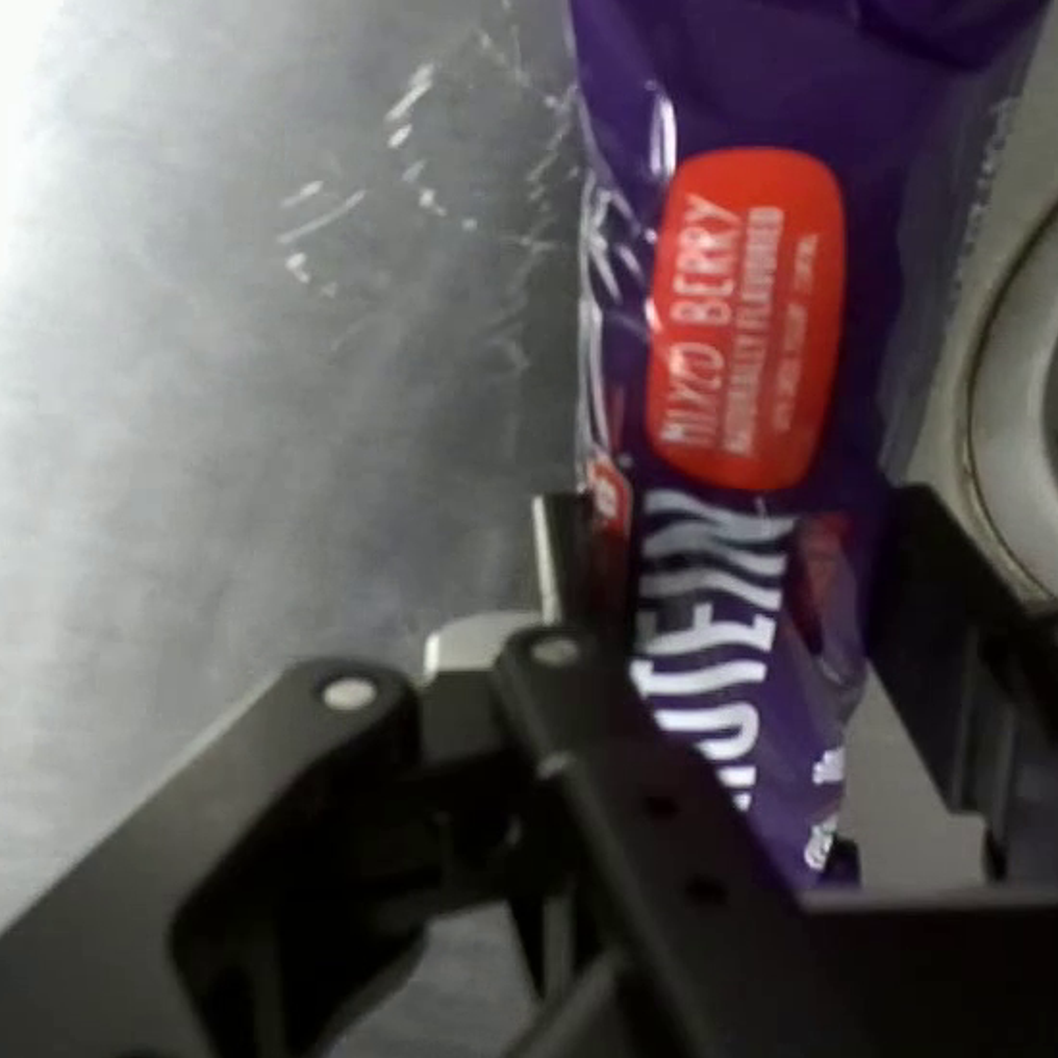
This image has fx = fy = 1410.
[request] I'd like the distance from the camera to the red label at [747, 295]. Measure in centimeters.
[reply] 13.5
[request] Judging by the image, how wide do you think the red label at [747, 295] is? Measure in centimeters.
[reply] 1.8
